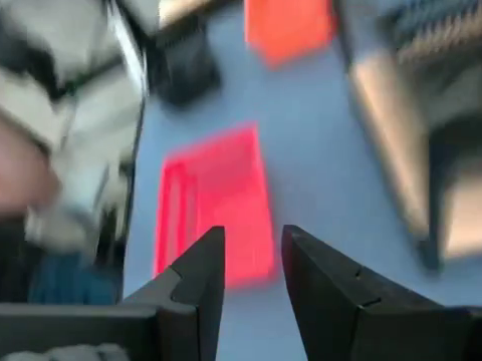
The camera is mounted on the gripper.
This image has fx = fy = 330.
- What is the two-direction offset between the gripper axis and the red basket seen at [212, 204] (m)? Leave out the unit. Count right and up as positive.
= (-0.021, -0.095)
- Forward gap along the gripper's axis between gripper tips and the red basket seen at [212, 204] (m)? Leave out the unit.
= 0.238
